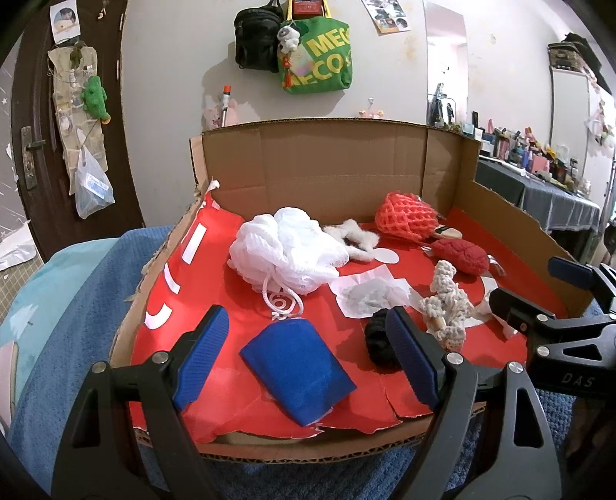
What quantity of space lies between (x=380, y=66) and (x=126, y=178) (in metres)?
1.533

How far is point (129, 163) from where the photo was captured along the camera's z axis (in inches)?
43.08

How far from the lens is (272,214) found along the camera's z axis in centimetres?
29.8

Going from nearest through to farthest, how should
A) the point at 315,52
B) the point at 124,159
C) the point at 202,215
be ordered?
the point at 202,215 → the point at 315,52 → the point at 124,159

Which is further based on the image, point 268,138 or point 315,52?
point 315,52

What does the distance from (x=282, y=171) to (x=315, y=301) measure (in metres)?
0.157

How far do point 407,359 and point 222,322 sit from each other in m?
0.084

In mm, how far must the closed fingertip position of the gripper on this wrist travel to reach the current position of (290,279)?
44

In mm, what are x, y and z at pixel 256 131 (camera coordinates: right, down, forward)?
(-55, -128, 242)

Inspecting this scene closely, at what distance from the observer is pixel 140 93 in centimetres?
88.7

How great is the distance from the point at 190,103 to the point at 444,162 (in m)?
1.223

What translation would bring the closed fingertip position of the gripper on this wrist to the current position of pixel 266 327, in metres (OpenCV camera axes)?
(-0.028, 0.024, 0.032)

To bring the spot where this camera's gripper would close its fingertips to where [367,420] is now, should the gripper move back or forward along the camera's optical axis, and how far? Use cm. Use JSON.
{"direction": "back", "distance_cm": 2.9}

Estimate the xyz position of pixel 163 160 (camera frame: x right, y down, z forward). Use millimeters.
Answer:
(-812, -485, 1122)

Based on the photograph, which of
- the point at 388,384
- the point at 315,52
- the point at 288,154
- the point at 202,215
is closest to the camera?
the point at 388,384

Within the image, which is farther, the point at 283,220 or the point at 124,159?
the point at 124,159

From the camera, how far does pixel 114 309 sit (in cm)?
17.8

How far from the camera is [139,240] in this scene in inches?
11.59

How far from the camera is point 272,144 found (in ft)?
0.827

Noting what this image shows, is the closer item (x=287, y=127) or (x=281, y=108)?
(x=287, y=127)

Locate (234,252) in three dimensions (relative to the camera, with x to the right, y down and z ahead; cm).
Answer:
(-5.7, 0.6, 18.5)

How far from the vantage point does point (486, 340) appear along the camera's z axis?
0.143 metres

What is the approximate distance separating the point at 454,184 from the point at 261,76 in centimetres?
105.7

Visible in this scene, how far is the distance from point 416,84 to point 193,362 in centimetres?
139.5

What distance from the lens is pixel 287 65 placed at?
78.9 cm

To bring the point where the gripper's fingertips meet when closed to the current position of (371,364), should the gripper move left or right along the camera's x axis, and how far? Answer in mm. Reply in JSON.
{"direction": "right", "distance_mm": 45}

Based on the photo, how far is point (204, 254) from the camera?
209 mm
